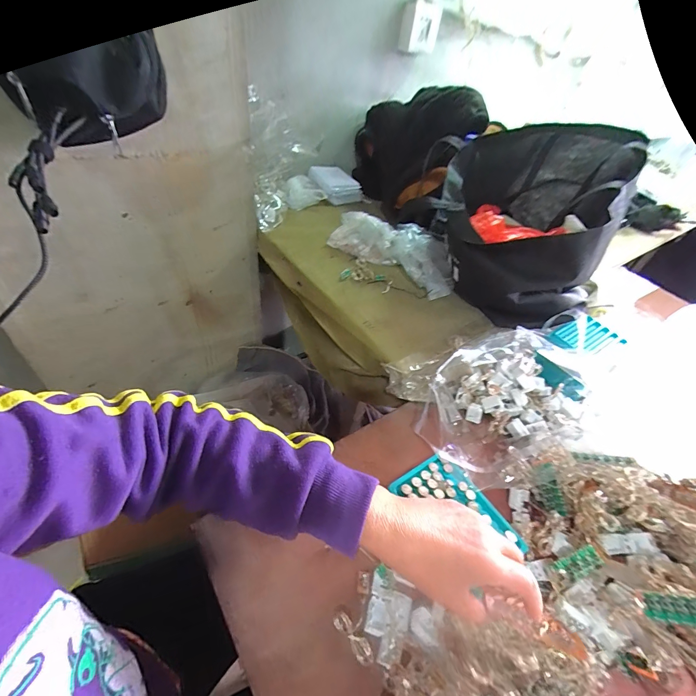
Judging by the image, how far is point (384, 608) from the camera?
324mm

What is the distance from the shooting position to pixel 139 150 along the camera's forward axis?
483mm

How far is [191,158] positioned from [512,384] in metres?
0.654

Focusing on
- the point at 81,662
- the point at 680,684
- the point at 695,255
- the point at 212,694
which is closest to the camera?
the point at 81,662

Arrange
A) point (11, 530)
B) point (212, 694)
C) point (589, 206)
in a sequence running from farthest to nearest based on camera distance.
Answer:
point (589, 206), point (212, 694), point (11, 530)

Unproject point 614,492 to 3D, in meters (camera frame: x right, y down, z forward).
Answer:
(0.319, 0.173, 0.409)

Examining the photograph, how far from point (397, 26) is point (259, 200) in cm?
79.3

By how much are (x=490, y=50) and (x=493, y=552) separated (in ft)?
5.354

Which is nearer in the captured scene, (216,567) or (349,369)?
(216,567)

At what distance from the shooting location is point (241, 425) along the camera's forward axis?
0.297m

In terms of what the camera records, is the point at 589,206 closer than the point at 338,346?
No

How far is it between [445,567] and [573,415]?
37.0 cm

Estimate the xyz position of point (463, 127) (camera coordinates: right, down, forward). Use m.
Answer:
(0.258, -0.494, 0.764)

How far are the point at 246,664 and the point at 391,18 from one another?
1.433 m

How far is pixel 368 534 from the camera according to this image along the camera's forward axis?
0.262 m

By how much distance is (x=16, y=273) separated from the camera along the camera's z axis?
48.9 centimetres

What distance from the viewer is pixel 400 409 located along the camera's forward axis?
19.79 inches

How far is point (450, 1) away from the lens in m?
1.148

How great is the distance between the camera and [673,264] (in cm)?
186.6

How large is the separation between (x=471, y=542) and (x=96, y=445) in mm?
269

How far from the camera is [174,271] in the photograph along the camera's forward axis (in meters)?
0.659

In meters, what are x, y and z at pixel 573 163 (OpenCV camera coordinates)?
(0.500, -0.409, 0.758)

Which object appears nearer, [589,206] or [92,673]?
[92,673]
